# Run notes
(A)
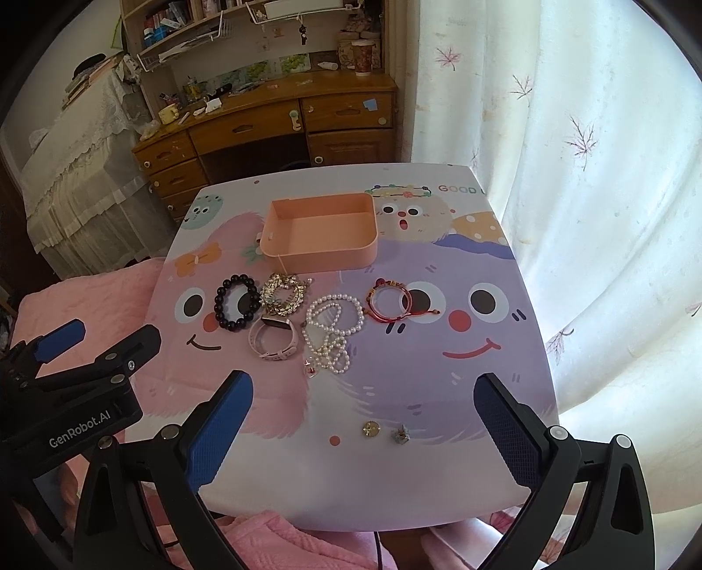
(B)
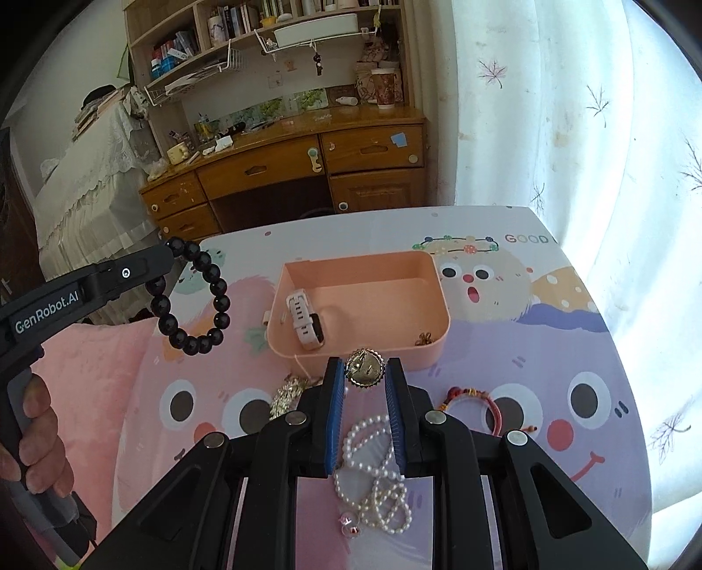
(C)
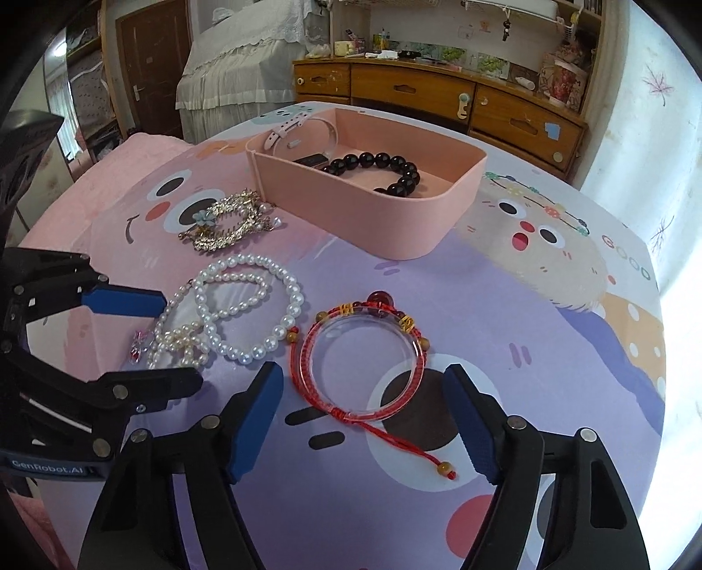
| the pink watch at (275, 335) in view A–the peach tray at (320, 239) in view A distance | 0.179 m. |
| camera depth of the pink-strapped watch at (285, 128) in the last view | 0.188 m. |
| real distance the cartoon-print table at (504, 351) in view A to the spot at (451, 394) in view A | 0.100 m. |
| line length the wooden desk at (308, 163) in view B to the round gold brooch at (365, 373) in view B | 0.871 m. |
